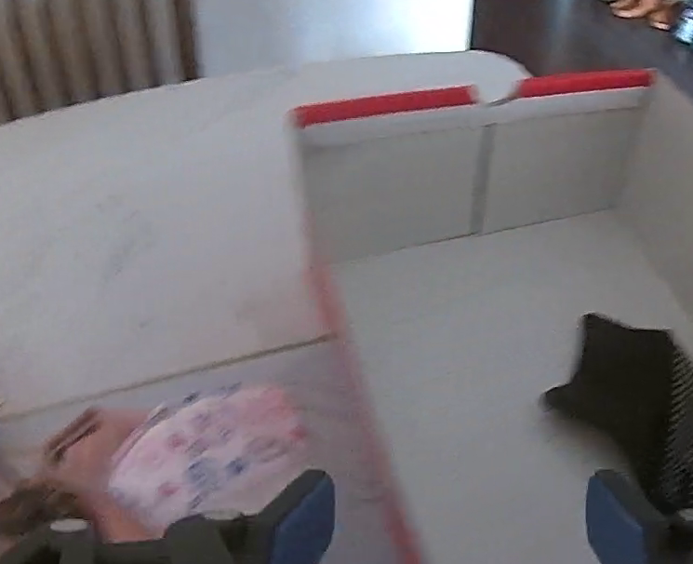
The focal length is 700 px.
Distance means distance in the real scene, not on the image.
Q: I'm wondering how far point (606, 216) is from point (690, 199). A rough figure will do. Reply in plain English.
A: Approximately 73 mm.
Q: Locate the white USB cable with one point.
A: The camera can't see the white USB cable from here.
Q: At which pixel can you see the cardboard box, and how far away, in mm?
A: (481, 211), 391 mm
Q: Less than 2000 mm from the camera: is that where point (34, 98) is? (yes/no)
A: Yes.
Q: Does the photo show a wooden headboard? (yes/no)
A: No.
